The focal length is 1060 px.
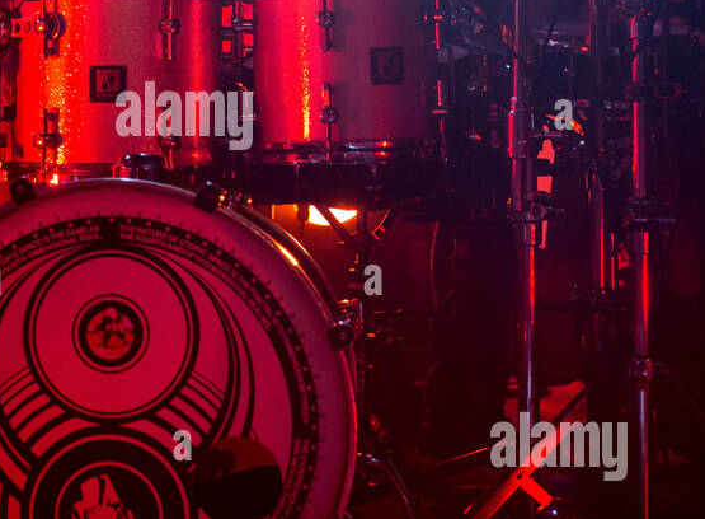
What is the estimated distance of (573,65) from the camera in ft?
10.3

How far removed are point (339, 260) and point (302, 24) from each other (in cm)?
145

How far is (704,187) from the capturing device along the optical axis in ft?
14.8

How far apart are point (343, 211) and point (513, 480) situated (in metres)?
1.72

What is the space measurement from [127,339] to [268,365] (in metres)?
0.30

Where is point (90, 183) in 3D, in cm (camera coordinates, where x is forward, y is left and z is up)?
(219, 55, 16)

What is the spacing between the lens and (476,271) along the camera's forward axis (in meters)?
4.16

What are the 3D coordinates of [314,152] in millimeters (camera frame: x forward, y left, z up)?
(3074, 111, 310)

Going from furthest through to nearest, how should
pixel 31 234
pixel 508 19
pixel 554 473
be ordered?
pixel 508 19, pixel 554 473, pixel 31 234

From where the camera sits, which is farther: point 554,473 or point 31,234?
point 554,473

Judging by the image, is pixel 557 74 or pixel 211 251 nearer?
pixel 211 251

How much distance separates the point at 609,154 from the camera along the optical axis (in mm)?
3025

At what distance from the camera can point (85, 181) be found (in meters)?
2.20

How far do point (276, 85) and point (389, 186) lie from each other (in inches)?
17.6

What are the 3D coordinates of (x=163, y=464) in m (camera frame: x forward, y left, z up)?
(2.22, 0.40, -0.43)

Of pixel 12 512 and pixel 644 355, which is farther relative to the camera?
pixel 644 355

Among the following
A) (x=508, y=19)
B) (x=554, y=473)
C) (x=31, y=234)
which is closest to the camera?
(x=31, y=234)

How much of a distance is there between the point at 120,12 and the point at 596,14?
4.29ft

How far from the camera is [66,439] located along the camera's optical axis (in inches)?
87.1

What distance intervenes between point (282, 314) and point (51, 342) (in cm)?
50

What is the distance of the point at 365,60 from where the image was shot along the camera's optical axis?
3.07m

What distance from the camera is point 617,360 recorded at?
10.3ft

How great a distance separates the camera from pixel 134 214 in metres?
2.20
